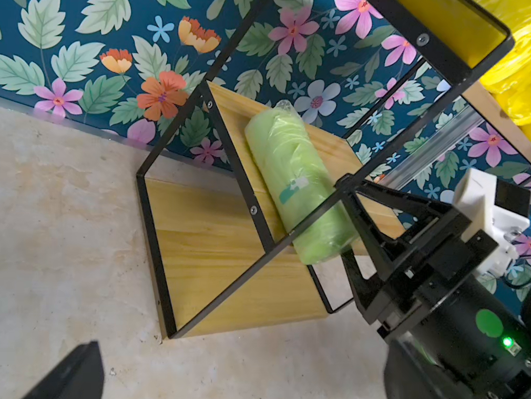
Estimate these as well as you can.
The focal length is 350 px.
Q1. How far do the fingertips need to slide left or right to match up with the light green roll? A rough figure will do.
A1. Right 4 cm

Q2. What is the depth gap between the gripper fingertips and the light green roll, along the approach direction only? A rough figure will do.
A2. 19 cm

